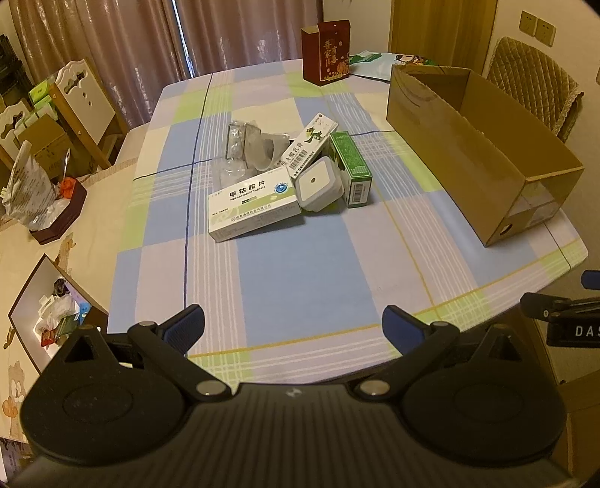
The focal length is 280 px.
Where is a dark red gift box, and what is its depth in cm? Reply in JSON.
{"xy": [326, 53], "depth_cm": 55.7}
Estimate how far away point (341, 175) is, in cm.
37.9
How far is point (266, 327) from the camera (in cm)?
29.7
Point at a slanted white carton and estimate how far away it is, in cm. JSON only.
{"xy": [308, 145], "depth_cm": 41.1}
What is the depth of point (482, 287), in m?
0.299
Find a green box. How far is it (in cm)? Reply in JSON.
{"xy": [351, 169], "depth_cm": 35.5}
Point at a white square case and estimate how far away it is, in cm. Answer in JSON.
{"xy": [319, 184], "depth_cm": 36.0}
